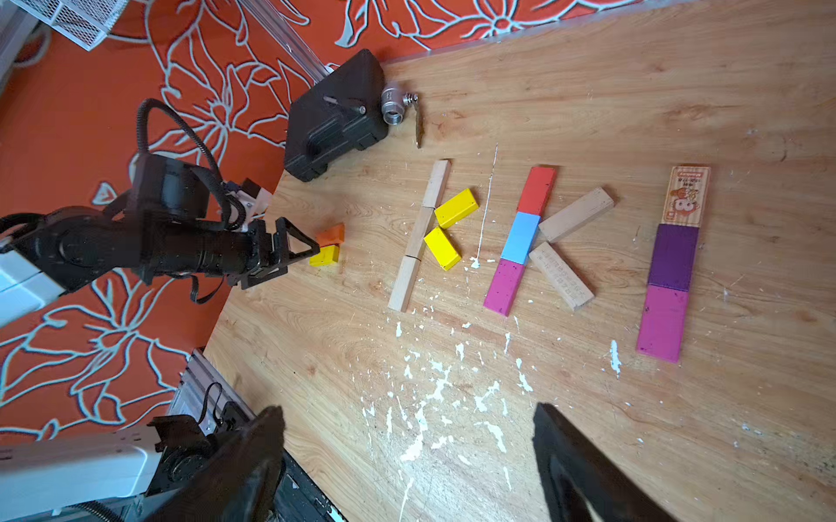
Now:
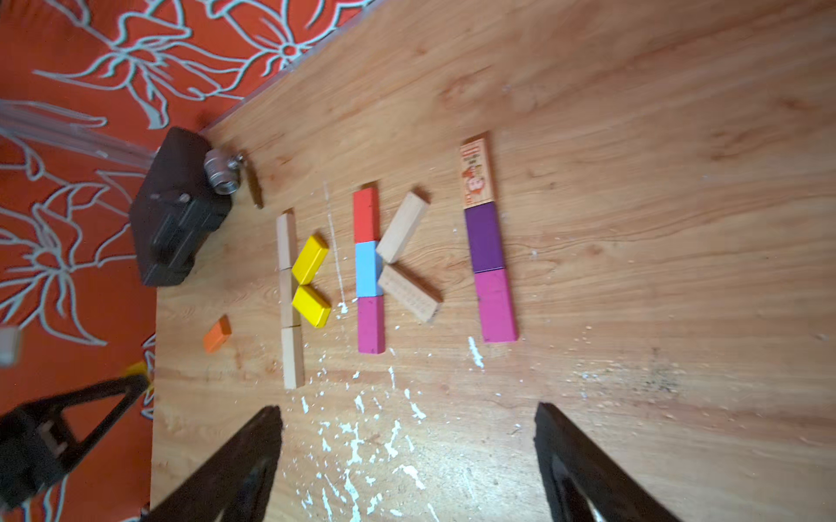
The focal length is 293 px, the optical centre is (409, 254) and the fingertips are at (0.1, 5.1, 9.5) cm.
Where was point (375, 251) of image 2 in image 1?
[538, 226]
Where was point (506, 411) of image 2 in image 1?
[631, 422]
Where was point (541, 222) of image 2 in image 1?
[746, 267]
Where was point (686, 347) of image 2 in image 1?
out of view
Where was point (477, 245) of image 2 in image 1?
[663, 261]
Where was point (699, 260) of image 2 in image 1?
out of view
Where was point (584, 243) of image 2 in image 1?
[795, 306]
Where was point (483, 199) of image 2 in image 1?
[688, 222]
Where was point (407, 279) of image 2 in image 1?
[565, 262]
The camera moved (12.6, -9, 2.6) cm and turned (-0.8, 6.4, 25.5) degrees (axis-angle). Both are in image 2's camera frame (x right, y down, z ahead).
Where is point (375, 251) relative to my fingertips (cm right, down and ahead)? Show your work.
Same point in image 1: (538, 226)
Lens distortion: small
Corrected for the turn = (538, 226) rotated by (0.8, -6.4, -25.5) degrees = (478, 179)
Disparity in x = 478 − 375 = 103 px
Pixels from centre = 478 − 409 = 69 px
Depth = (focal length × move right − pixels from centre × move ahead) / disparity = (293 × 12.6 − 69 × 2.6) / 103 = (3691.8 − 179.4) / 103 = 3512.4 / 103 = 34.1 cm
Right of the camera = (x − centre x) × depth / focal length = (375 − 409) × 34.1 / 293 = -4.0 cm
Down from the camera = (y − centre y) × depth / focal length = (251 − 254) × 34.1 / 293 = -0.3 cm
Offset = (right, down, depth) − fingertips = (-4.0, -0.3, 34.1) − (0.1, 5.1, 9.5) = (-4.1, -5.4, 24.6) cm
Between the fingers? no
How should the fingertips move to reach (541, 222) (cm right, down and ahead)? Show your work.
Same point in image 1: (746, 267)
Lens distortion: small
Corrected for the turn = (746, 267) rotated by (0.8, -6.4, -25.5) degrees = (656, 137)
Disparity in x = 656 − 541 = 115 px
Pixels from centre = 656 − 409 = 247 px
Depth = (focal length × move right − pixels from centre × move ahead) / disparity = (293 × 12.6 − 247 × 2.6) / 115 = (3691.8 − 642.2) / 115 = 3049.6 / 115 = 26.5 cm
Right of the camera = (x − centre x) × depth / focal length = (541 − 409) × 26.5 / 293 = 11.9 cm
Down from the camera = (y − centre y) × depth / focal length = (222 − 254) × 26.5 / 293 = -2.9 cm
Offset = (right, down, depth) − fingertips = (11.9, -2.9, 26.5) − (0.1, 5.1, 9.5) = (11.8, -8.0, 17.0) cm
Between the fingers? no
